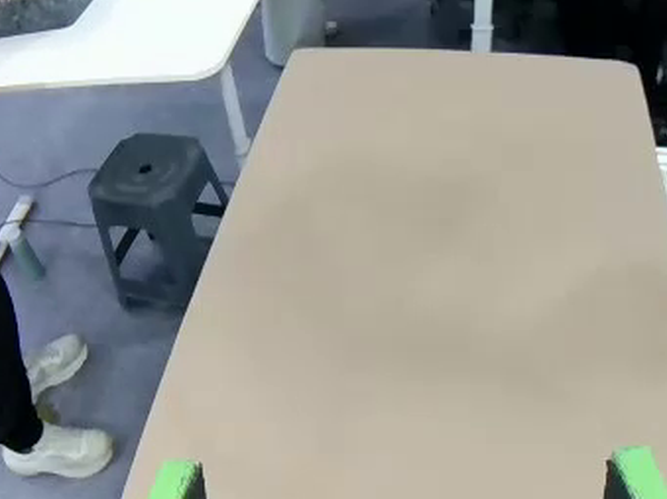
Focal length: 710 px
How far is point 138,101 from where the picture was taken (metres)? Roughly 2.760 metres.
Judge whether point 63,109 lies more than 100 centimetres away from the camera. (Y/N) Y.
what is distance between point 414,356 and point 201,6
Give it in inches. Roughly 37.7 inches.
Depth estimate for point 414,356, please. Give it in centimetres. Roughly 77.5 centimetres.
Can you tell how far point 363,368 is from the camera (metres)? Roughly 0.772 metres.
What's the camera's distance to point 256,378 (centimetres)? Roughly 77.8 centimetres.
